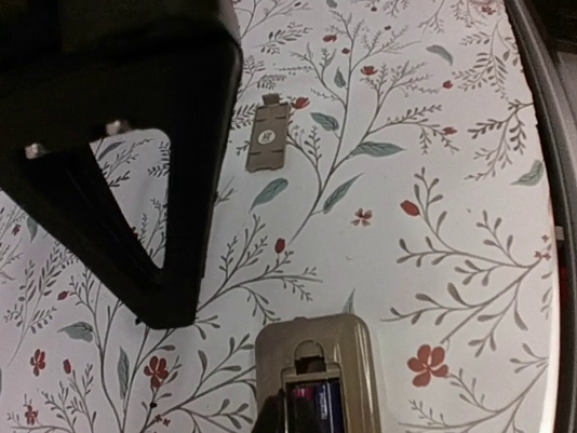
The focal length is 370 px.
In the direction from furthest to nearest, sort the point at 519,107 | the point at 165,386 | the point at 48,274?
the point at 48,274, the point at 519,107, the point at 165,386

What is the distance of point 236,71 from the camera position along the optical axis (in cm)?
6.6

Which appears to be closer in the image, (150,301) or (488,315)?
(150,301)

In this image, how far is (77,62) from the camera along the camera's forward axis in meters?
0.056

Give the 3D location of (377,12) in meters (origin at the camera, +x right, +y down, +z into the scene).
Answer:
(0.079, -0.180, 0.286)

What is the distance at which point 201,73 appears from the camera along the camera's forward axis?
2.42 inches

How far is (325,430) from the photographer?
0.122 meters

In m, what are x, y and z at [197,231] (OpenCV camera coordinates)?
(-0.022, 0.004, 0.086)

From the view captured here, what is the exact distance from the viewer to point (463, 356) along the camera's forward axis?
0.141m

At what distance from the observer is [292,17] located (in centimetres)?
30.9

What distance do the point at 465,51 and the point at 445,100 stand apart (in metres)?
0.063

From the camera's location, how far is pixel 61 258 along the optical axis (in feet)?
0.739

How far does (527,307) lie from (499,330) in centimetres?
1.9

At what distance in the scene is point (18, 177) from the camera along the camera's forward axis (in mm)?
68

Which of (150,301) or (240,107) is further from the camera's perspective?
(240,107)

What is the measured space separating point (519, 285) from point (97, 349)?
8.86 inches

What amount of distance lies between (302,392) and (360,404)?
0.91 inches

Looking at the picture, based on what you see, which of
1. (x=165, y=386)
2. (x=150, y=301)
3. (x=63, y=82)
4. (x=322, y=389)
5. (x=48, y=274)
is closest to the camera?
(x=63, y=82)

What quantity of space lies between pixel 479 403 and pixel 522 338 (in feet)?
0.116

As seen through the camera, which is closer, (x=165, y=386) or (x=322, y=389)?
(x=322, y=389)

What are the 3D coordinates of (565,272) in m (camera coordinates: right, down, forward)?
(0.137, 0.027, 0.146)

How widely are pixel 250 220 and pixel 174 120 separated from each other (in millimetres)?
138

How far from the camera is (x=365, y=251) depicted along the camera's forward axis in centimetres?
17.8
